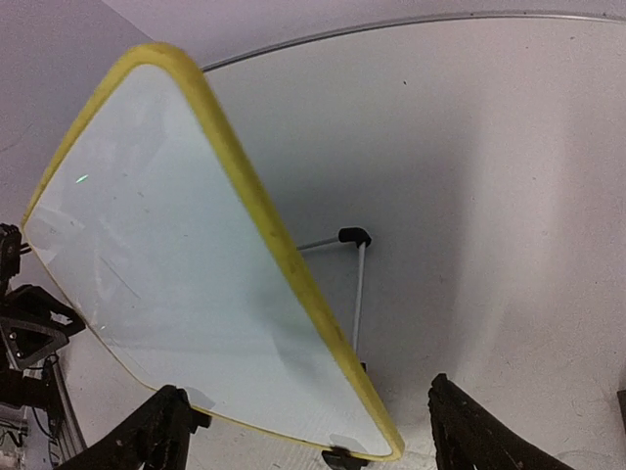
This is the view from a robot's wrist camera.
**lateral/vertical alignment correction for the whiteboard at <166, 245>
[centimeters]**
left by 5.4 centimetres / up by 3.2 centimetres

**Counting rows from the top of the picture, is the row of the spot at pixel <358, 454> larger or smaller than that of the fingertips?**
larger

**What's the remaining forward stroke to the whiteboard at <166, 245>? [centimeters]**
approximately 4.4 centimetres

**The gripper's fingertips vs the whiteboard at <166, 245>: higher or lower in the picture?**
lower

